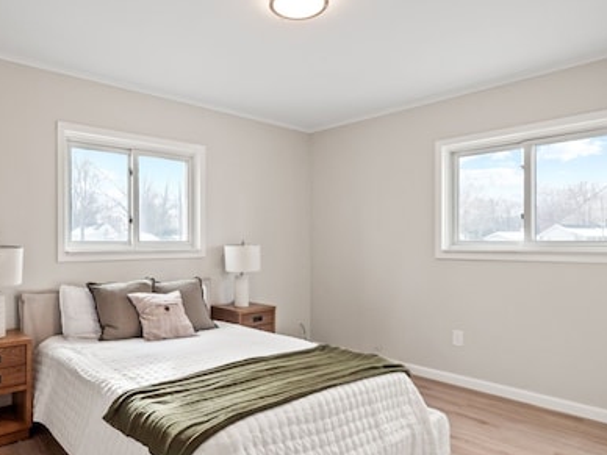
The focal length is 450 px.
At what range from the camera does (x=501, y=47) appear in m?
3.19

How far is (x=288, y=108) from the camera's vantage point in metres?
4.32

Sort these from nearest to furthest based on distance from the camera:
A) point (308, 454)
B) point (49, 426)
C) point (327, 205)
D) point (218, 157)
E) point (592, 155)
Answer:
1. point (308, 454)
2. point (49, 426)
3. point (592, 155)
4. point (218, 157)
5. point (327, 205)

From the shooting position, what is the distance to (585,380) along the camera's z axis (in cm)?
339

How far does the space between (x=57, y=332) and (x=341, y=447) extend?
2.14 m

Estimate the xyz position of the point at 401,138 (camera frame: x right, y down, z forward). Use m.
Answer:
(0.87, -0.82, 4.38)

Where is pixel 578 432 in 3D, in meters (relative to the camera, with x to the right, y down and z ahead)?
(1.74, 1.33, 3.14)

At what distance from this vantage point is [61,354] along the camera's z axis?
8.13 feet

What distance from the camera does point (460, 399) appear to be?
3629mm

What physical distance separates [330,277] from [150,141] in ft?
7.77

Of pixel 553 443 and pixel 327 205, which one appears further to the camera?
pixel 327 205

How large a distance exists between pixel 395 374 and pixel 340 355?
1.08ft

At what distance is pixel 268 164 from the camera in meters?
4.67

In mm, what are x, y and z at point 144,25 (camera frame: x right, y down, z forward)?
(-943, -1181, 2560)

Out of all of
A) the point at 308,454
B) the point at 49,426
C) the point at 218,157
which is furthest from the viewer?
the point at 218,157

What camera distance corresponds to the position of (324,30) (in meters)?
2.78

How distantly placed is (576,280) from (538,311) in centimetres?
34

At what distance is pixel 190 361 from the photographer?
2.40 m

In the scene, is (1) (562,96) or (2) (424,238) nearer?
(1) (562,96)

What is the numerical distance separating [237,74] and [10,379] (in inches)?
102

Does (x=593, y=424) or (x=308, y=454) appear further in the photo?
(x=593, y=424)

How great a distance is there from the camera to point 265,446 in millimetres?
1658

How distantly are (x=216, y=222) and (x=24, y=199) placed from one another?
5.56ft
